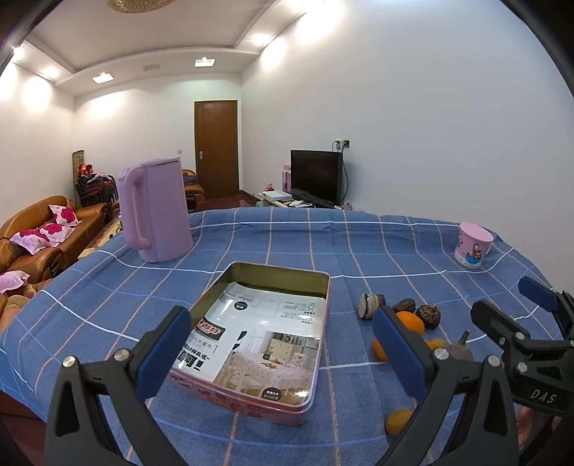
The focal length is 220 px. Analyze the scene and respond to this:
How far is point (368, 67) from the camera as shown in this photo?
1.140 metres

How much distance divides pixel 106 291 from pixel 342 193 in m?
1.799

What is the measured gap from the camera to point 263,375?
198 mm

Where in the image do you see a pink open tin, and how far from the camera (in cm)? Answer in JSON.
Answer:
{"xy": [266, 333], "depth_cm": 25.6}

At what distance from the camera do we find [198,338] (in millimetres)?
234

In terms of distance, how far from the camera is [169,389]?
168mm

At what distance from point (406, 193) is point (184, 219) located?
132.7 centimetres

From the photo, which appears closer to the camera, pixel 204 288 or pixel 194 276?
pixel 204 288

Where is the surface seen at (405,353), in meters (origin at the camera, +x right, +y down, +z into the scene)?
(0.050, 0.044, 0.070)

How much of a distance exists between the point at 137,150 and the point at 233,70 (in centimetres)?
242.9

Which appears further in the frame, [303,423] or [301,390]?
[301,390]

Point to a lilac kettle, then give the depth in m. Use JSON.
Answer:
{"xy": [154, 211], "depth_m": 0.381}

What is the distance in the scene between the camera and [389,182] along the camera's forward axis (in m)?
1.352

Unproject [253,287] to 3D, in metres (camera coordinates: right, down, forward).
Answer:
(-0.044, 0.067, 0.341)

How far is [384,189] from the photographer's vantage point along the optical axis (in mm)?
1408

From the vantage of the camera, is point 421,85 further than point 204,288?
Yes

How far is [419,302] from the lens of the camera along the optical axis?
0.293m

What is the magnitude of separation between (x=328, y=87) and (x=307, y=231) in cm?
184.2

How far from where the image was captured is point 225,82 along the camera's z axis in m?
3.427
